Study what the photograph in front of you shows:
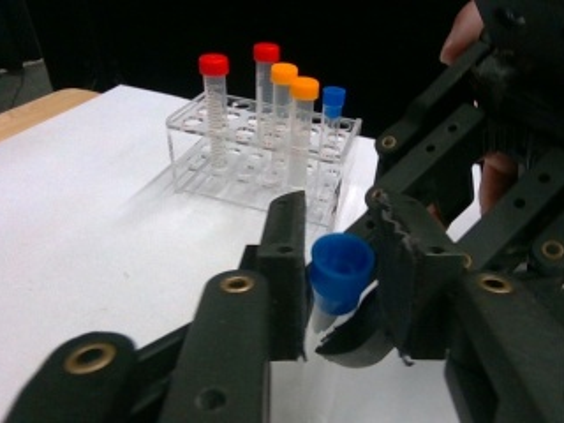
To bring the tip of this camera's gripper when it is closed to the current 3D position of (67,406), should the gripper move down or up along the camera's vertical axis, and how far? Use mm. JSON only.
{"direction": "down", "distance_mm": 17}

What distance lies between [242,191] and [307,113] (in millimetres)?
108

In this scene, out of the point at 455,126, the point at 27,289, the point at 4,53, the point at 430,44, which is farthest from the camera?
the point at 4,53

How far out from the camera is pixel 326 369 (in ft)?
0.762

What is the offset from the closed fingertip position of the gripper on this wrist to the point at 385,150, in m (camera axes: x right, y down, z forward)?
(0.021, -0.030, 0.026)

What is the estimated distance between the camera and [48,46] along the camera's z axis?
128.2cm

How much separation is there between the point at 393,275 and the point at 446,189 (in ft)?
0.241

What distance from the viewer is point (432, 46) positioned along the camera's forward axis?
75.4 cm

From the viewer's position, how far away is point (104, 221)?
33.1cm

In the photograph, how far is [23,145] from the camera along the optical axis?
0.422m

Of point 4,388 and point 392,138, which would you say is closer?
point 392,138

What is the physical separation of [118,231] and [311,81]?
0.639ft

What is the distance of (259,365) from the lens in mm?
52

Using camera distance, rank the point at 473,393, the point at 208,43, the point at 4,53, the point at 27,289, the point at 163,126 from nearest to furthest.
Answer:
1. the point at 473,393
2. the point at 27,289
3. the point at 163,126
4. the point at 208,43
5. the point at 4,53

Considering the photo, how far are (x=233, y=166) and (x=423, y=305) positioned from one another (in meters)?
0.308

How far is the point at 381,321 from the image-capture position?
0.350 ft

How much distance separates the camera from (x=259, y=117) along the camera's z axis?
0.351m

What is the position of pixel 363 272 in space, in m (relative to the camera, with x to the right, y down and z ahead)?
(0.022, 0.016, 0.102)

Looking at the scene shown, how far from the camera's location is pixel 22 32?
7.060 ft

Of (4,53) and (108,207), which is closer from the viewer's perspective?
(108,207)

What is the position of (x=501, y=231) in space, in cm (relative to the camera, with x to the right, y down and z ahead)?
(6.0, 0.6, 10.1)

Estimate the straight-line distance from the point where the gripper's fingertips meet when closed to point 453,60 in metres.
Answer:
0.083

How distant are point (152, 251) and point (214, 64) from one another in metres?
0.151

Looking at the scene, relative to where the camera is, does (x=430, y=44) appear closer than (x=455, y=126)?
No

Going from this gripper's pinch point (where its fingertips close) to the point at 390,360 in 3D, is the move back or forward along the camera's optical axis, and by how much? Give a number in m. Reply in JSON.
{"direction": "forward", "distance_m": 0.125}

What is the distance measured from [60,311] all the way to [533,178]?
0.276m

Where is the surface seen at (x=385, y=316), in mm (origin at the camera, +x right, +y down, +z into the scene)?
(28, 28, 101)
